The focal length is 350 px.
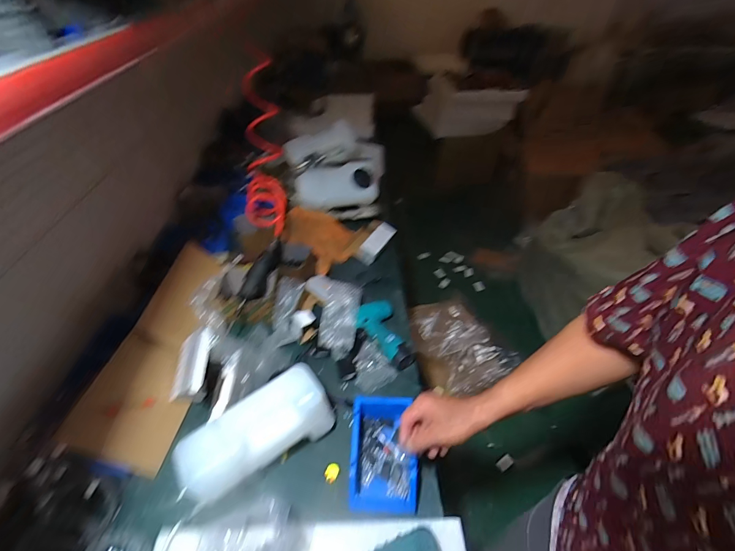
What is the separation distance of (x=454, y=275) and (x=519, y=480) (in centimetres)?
115.7

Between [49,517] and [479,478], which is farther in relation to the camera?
[479,478]

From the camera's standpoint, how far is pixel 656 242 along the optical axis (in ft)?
4.771

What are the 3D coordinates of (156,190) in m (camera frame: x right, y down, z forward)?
(-0.668, -0.270, 1.109)

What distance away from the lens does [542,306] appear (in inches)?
78.90

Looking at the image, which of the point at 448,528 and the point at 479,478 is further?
the point at 479,478

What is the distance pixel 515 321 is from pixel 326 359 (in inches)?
59.88

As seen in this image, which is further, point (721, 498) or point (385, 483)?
point (385, 483)

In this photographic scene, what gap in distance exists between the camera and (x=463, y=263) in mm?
2246

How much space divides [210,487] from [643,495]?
583mm

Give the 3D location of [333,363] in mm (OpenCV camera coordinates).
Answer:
(-81, 209, 832)

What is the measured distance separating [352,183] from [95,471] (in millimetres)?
951

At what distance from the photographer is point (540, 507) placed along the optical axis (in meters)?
0.579

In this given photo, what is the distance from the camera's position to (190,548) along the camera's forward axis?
1.885ft

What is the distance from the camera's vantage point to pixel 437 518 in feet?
1.962

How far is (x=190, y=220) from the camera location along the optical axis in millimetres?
1118

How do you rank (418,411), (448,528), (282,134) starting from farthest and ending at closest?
1. (282,134)
2. (448,528)
3. (418,411)

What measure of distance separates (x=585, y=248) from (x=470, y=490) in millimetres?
1118

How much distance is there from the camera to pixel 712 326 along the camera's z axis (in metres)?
0.233

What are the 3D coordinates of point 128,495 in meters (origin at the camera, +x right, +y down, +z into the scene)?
(-0.427, 0.394, 0.626)

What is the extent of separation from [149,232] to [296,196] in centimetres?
44.7

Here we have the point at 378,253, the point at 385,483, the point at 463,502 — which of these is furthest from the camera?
the point at 463,502

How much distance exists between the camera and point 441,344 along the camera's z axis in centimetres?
135.7
